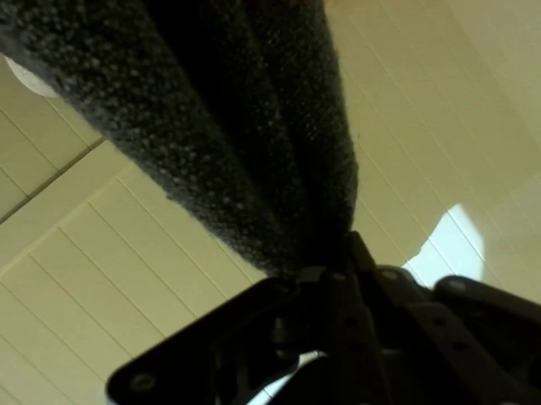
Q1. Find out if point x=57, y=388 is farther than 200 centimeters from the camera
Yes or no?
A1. no

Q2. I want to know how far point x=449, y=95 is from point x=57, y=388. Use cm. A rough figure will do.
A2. 114 centimeters

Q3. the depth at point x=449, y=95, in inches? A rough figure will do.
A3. 40 inches

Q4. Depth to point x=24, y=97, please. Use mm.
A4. 849 millimeters

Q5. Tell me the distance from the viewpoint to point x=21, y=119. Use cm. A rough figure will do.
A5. 85 centimeters

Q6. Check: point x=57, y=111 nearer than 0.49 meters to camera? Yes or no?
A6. no

